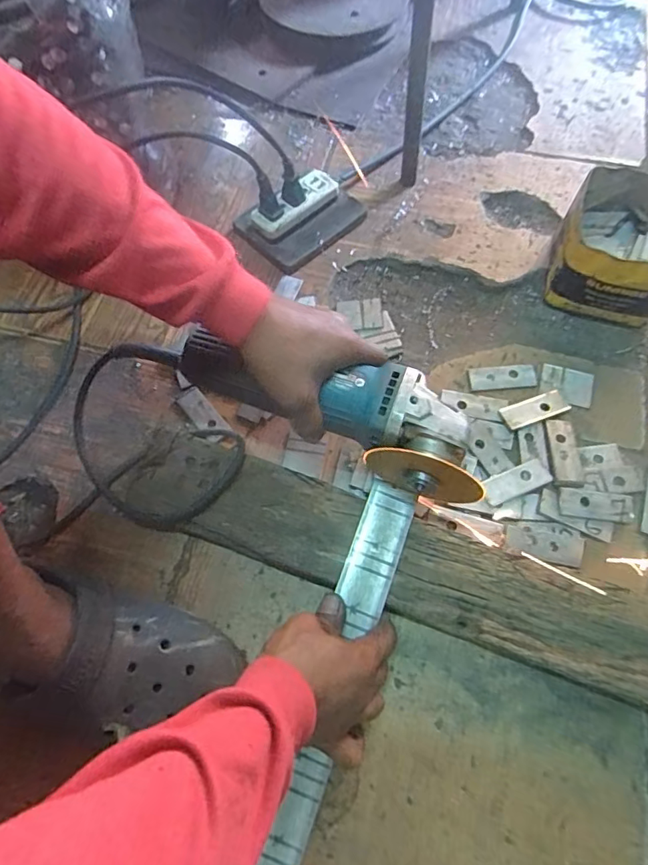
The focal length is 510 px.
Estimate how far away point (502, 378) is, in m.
0.522
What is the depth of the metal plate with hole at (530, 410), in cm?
50.1
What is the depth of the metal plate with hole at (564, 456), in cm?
48.1
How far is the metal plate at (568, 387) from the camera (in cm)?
52.0
